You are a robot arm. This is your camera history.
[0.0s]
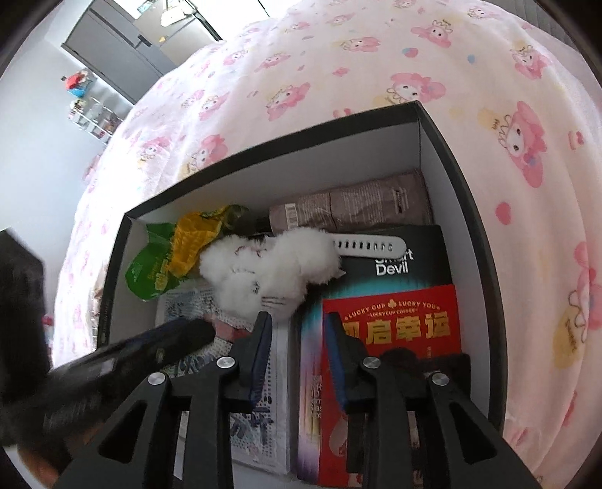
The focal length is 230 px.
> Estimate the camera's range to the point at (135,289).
6.4 inches
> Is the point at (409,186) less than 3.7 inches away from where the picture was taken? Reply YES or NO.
NO
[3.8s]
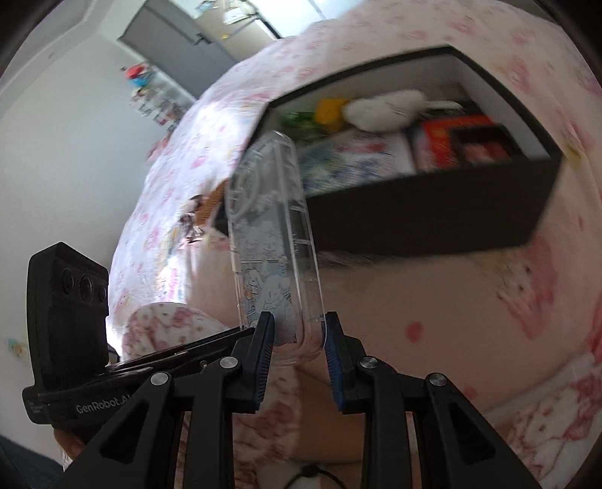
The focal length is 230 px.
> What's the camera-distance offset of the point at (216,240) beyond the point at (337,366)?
10.9 inches
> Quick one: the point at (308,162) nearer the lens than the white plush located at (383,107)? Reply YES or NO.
NO
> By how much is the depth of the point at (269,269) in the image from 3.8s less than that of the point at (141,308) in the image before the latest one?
2.9 inches
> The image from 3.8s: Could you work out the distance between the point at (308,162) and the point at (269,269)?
7.9 inches
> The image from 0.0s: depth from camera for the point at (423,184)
6.0 inches
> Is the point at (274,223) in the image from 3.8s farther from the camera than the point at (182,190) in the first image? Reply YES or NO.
NO
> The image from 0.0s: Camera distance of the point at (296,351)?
5.6 inches
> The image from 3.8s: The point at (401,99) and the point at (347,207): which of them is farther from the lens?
the point at (401,99)
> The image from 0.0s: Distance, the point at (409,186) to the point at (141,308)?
11.1 inches
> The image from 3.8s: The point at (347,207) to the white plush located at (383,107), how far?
6.0 inches
